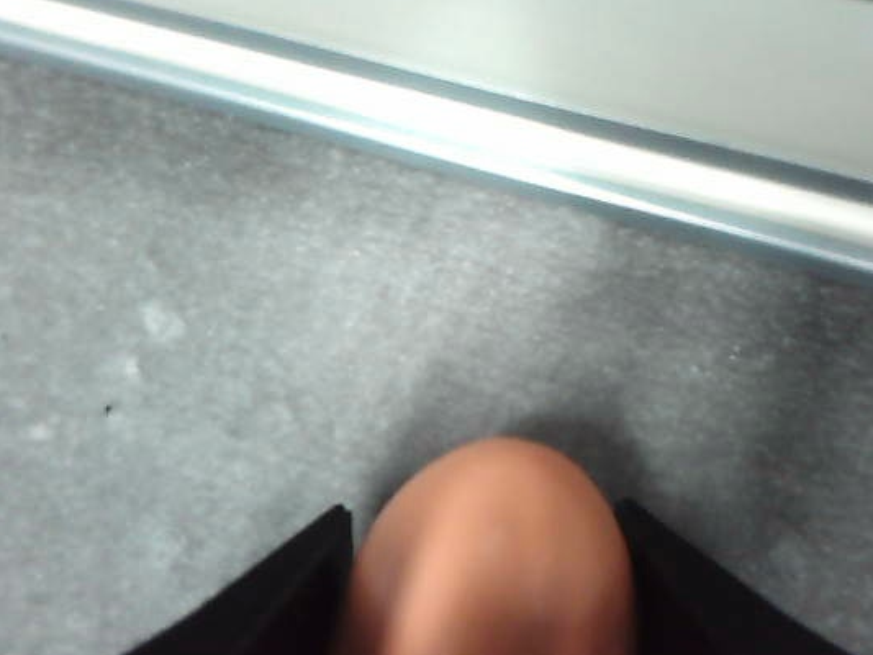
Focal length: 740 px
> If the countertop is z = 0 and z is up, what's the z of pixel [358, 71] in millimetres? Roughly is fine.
Approx. 32 mm
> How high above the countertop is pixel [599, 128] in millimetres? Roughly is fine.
Approx. 33 mm
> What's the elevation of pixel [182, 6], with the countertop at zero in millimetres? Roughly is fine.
Approx. 36 mm
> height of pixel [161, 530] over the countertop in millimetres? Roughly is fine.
Approx. 0 mm
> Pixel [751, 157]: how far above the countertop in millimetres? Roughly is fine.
Approx. 34 mm
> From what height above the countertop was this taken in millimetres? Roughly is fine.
Approx. 129 mm
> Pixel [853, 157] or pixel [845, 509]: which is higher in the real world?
Pixel [853, 157]
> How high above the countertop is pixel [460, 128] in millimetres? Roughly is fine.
Approx. 28 mm
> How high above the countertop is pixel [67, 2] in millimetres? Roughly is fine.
Approx. 31 mm
